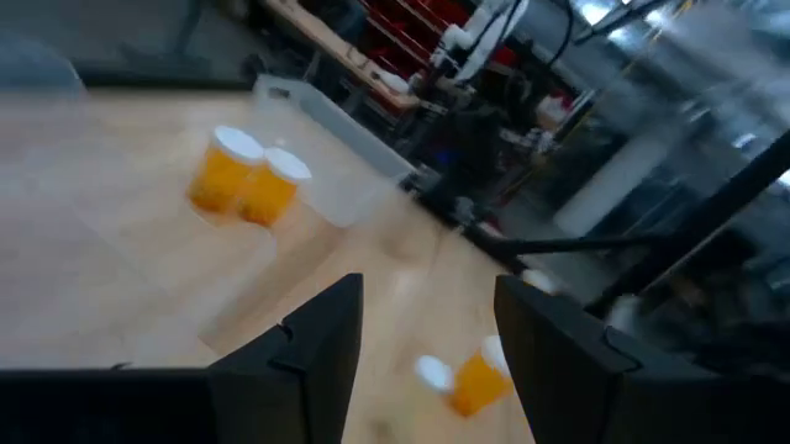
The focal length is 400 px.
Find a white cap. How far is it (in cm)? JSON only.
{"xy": [286, 165], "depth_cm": 36.3}
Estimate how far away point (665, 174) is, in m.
4.294
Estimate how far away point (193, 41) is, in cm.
311.9
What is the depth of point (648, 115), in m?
4.251
